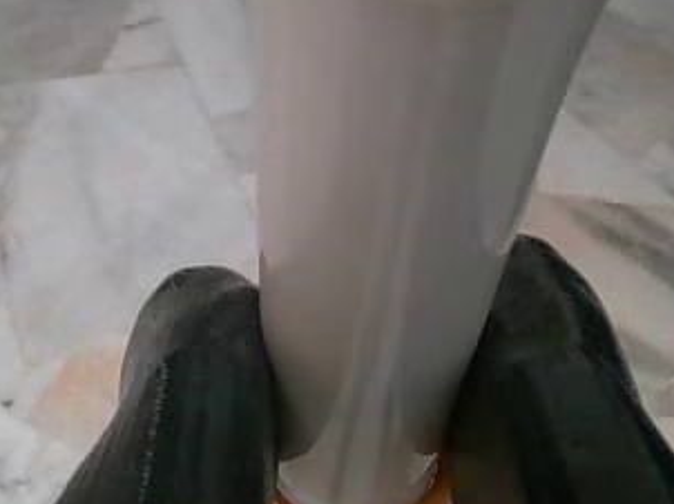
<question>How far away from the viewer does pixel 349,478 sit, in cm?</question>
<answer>9.0 cm</answer>
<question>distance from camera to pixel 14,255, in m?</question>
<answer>0.965 m</answer>
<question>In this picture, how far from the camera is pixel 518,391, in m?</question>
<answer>0.073 m</answer>
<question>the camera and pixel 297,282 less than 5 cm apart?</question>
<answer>nope</answer>
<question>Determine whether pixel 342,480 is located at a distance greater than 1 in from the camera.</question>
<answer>yep</answer>
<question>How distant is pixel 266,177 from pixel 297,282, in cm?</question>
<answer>0.9 cm</answer>
